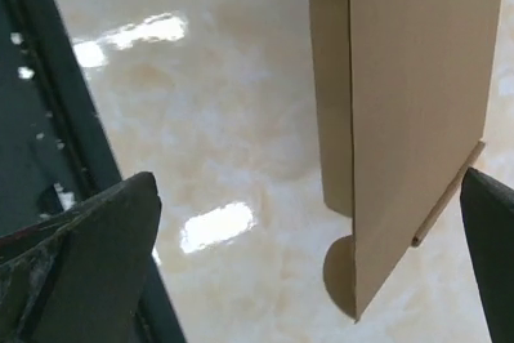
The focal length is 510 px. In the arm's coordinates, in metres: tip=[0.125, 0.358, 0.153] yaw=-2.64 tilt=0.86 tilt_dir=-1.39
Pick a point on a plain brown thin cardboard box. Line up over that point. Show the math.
Plain brown thin cardboard box: pixel (405, 8)
Going straight down, the gripper lands at: (224, 132)
Gap right in the picture ≈ 0.028 m
Gap up in the picture ≈ 0.051 m
Picture right, in the arm's axes = (cos(yaw), sin(yaw)) = (cos(-2.64), sin(-2.64)) = (-0.877, -0.481)
Picture up, in the arm's axes = (-sin(yaw), cos(yaw)) = (0.481, -0.877)
Move = gap right · picture right + gap up · picture up = 0.028 · (-0.877, -0.481) + 0.051 · (0.481, -0.877) = (0.000, -0.058) m
New position = tip + move = (0.125, 0.358) + (0.000, -0.058) = (0.125, 0.300) m
Distance to move = √(0.000² + (-0.058)²) = 0.058 m
Lined up already (within 0.02 m)? 0.058 ≥ 0.02, so no
